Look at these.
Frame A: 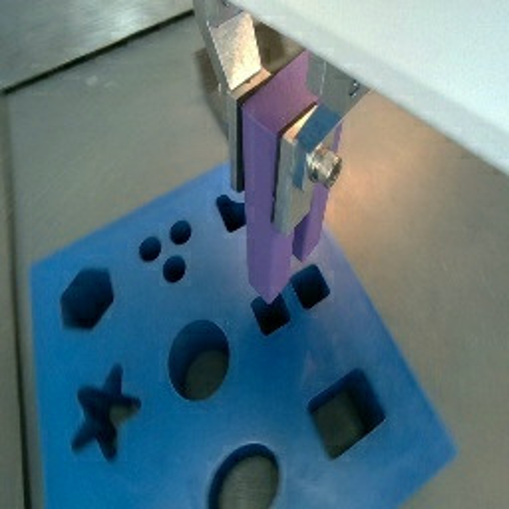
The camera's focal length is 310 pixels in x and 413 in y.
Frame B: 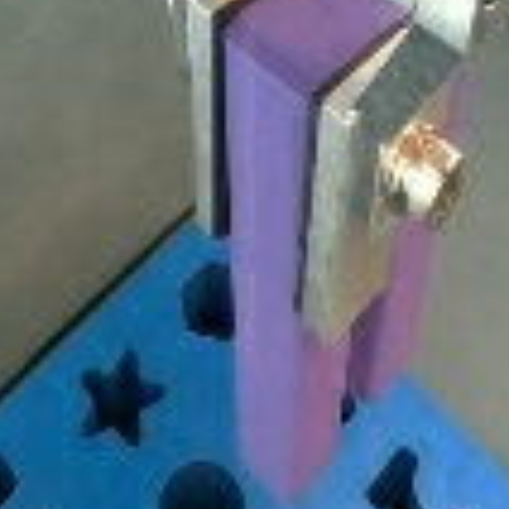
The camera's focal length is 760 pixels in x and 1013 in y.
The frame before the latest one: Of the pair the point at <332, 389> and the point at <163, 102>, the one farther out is the point at <163, 102>.
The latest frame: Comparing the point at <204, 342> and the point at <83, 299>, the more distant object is the point at <83, 299>.
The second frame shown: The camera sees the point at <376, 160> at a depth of 11.5 cm.
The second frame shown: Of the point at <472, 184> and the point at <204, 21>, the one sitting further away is the point at <472, 184>.
